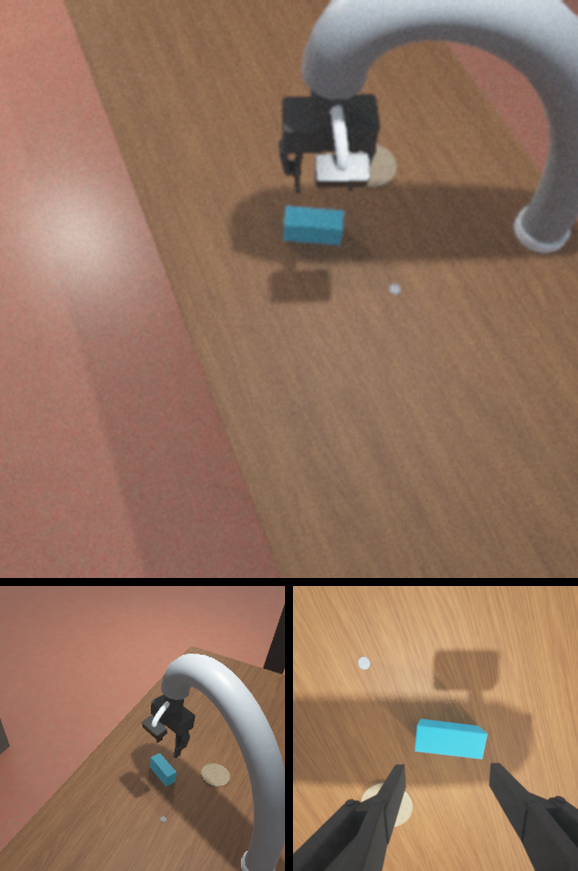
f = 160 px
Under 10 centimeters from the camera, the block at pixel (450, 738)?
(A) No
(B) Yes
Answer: A
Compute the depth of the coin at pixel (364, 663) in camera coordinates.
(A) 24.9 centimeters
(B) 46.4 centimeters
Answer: A
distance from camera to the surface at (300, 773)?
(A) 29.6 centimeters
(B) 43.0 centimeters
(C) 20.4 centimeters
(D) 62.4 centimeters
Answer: A
